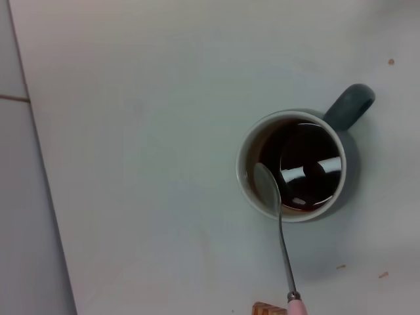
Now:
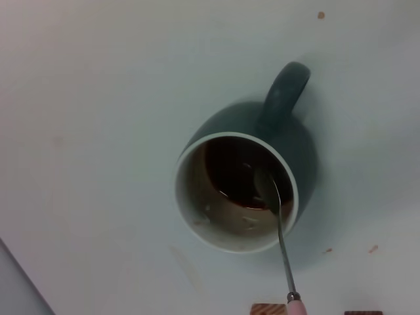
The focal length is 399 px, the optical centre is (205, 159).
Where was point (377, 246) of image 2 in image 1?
[387, 273]
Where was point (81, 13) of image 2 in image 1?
[199, 13]
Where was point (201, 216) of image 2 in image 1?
[250, 184]
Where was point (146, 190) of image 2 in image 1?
[196, 169]
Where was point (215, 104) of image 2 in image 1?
[283, 111]
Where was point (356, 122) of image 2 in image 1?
[399, 156]
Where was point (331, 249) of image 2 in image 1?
[344, 266]
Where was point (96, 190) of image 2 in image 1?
[153, 158]
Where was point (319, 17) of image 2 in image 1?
[389, 63]
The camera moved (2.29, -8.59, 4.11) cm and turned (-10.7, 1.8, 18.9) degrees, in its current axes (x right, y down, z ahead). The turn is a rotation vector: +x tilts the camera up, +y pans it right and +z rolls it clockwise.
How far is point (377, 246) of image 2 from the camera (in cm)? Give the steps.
Same point in image 1: (387, 273)
Lens distortion: small
Without the rotation = (387, 273) rotated by (10.7, -1.8, -18.9) degrees = (383, 136)
Disparity in y = 136 - 246 = -110 px
Pixels from centre = 136 - 159 = -23 px
Depth = (focal length * move down - pixels from centre * move ahead) / disparity = (399 * (-8.59) - (-23) * 4.11) / (-110) = (-3427.41 - (-94.53)) / (-110) = -3332.88 / (-110) = 30.3 cm
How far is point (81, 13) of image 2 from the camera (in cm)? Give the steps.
Same point in image 1: (199, 13)
Lens distortion: small
Without the rotation = (199, 13) rotated by (10.7, -1.8, -18.9) degrees = (121, -65)
Disparity in y = -65 - 13 = -78 px
Pixels from centre = -65 - 159 = -224 px
Depth = (focal length * move down - pixels from centre * move ahead) / disparity = (399 * (-8.59) - (-224) * 4.11) / (-78) = (-3427.41 - (-920.64)) / (-78) = -2506.77 / (-78) = 32.1 cm
